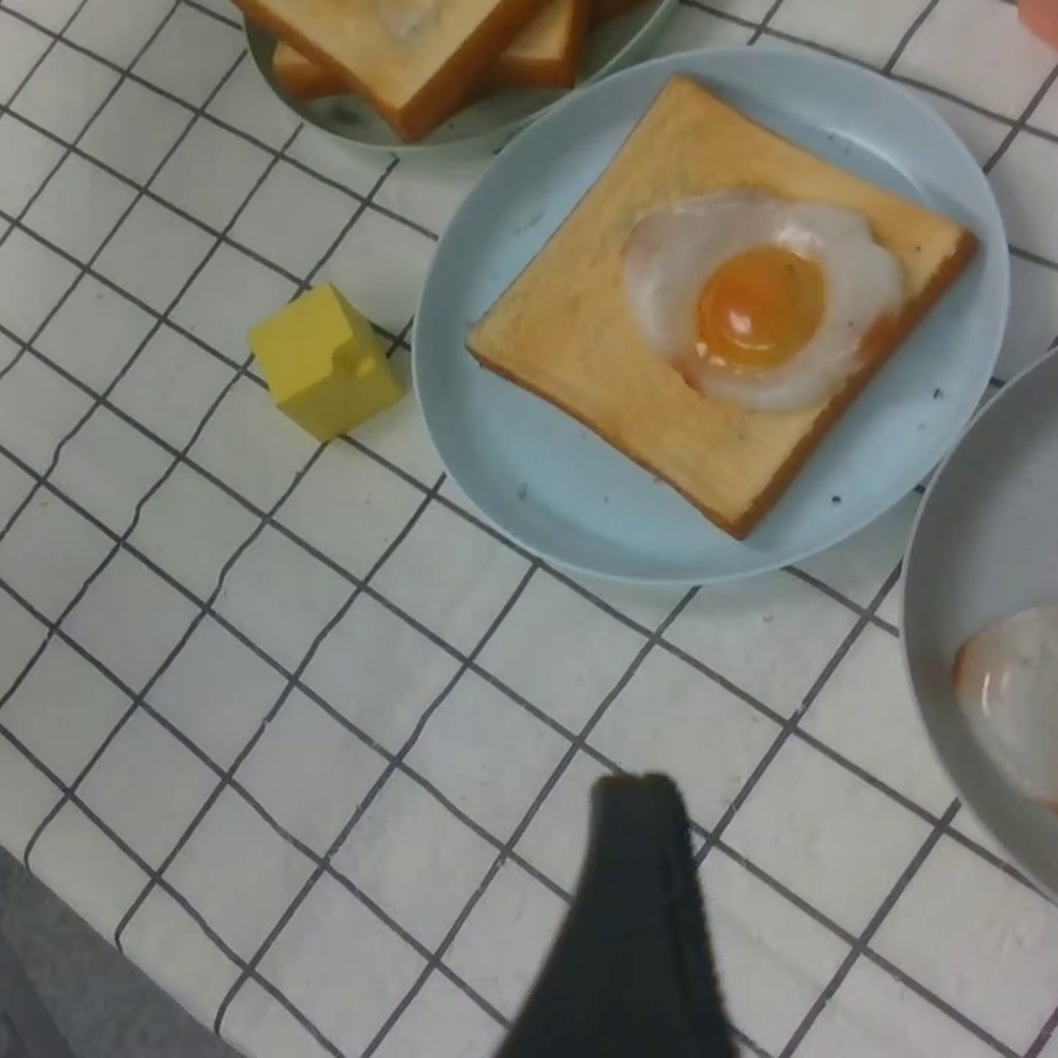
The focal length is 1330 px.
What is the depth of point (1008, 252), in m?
0.39
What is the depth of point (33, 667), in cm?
49.7
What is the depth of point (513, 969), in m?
0.40
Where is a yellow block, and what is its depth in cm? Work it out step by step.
Location: (319, 350)
Endpoints: (286, 307), (360, 422)
Apparent size = sqrt((360 - 286)^2 + (422 - 307)^2) = 137 px
Physical size ≈ 4.7 cm
Depth = focal length * physical size / apparent size = 1330 * 4.7 / 137 = 45.6 cm
